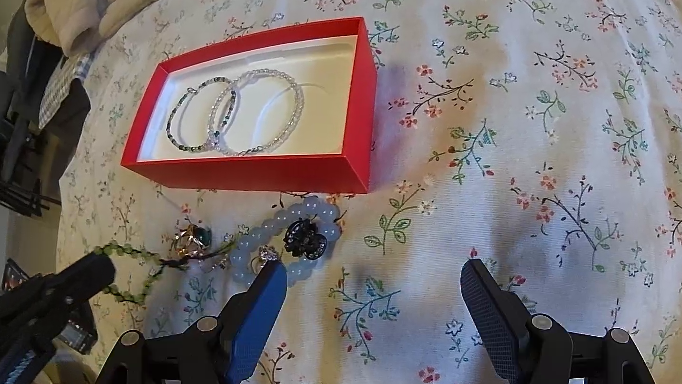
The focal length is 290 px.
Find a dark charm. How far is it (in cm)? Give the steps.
Location: (302, 238)
Opposite edges: (289, 225), (320, 256)
Apparent size = √((320 − 289)² + (256 − 225)²) = 44 px
Actual size ≈ 2.7 cm
Depth = focal length × actual size / apparent size = 290 × 2.7 / 44 = 17.8 cm
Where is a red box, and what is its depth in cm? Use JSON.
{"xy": [342, 169], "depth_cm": 14.2}
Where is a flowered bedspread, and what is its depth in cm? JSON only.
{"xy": [564, 102], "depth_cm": 16.7}
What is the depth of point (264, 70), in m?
0.174
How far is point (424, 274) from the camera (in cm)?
15.7
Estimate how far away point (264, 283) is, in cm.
9.6
